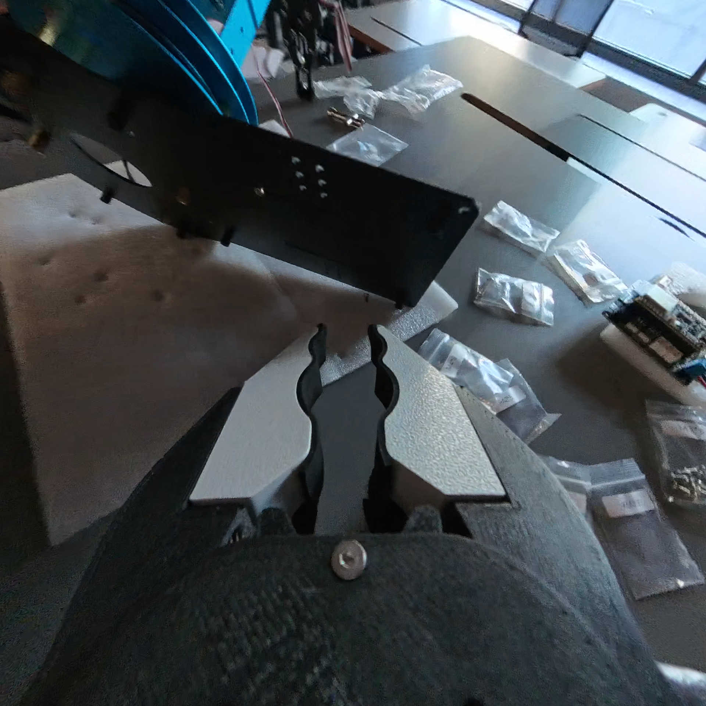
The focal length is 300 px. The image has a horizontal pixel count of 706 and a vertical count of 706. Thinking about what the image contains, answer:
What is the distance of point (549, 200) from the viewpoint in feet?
1.002

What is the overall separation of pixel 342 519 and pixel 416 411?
0.364 ft

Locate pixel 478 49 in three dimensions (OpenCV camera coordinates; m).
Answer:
(0.205, -0.497, 0.484)

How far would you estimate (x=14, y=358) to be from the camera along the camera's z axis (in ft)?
0.638

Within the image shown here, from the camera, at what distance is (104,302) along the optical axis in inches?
8.55

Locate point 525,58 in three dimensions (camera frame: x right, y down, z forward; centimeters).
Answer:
(84.3, -143.8, 144.6)

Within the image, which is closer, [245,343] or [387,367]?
[387,367]

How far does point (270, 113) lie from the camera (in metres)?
0.357

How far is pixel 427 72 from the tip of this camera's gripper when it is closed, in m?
0.464

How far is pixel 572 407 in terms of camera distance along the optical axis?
201 mm

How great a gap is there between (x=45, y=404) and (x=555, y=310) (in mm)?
363

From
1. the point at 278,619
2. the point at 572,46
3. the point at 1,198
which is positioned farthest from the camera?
the point at 572,46

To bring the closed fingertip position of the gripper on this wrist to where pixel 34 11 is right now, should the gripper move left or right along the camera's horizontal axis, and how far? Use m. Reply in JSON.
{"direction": "left", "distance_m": 0.142}

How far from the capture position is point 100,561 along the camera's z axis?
54mm

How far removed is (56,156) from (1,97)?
0.075 m

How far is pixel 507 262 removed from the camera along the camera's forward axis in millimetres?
262

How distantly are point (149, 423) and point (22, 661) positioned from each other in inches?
4.24

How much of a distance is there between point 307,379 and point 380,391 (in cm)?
2.7

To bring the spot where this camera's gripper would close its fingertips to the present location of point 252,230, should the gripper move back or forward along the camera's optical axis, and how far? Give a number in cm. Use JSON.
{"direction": "forward", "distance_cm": 4.5}

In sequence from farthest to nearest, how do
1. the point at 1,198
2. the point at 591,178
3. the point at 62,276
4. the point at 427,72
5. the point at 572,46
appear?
the point at 572,46
the point at 427,72
the point at 591,178
the point at 1,198
the point at 62,276

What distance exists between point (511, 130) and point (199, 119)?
1.334 ft

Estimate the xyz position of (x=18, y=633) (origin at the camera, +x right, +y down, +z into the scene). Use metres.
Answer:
(-0.152, 0.128, 0.135)

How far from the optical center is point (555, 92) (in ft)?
1.390

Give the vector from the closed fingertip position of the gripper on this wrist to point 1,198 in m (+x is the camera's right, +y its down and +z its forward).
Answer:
(-0.308, -0.123, 0.107)

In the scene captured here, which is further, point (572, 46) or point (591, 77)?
point (572, 46)

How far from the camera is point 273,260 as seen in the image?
24.3 centimetres
